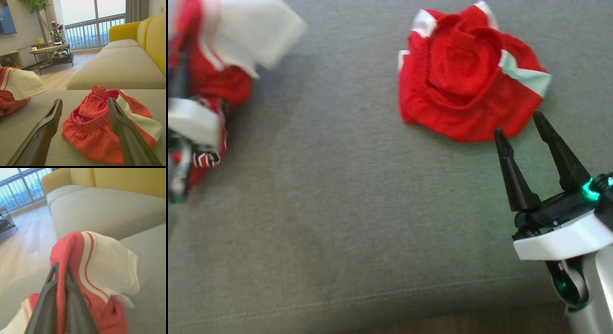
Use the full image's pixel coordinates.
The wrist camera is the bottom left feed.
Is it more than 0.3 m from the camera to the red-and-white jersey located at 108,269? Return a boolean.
False

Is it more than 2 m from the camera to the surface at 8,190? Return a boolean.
True

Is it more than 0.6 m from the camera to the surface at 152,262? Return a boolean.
False

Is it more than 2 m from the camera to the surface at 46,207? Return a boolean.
True

